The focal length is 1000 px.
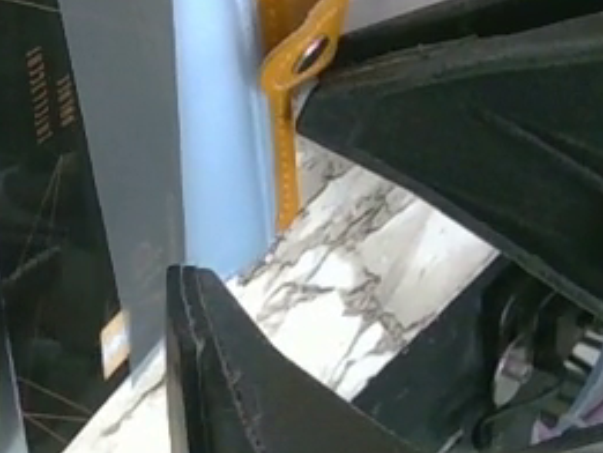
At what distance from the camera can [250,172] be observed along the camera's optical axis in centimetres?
20.2

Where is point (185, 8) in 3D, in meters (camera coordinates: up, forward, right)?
(0.038, 0.171, -0.020)

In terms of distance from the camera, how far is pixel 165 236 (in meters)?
0.180

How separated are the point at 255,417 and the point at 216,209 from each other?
0.355 ft

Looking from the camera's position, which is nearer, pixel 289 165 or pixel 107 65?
pixel 107 65

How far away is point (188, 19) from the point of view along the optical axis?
6.79 inches

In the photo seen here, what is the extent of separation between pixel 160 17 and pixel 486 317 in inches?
9.38

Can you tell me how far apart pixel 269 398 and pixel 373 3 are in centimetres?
16.8

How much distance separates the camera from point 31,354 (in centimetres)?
15.1

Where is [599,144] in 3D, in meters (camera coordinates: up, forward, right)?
(0.016, 0.197, 0.054)

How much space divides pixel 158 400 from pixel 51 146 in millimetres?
96

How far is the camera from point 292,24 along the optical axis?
0.202 meters

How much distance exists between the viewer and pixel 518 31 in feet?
0.635

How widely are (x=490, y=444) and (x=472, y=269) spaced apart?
0.283ft

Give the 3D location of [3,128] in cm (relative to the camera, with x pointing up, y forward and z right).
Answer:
(1.3, 13.3, -4.1)

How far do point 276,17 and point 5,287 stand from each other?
0.085m

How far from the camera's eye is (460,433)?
38.7 cm

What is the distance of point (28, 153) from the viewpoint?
0.457 feet

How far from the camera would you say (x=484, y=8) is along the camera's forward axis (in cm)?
21.2
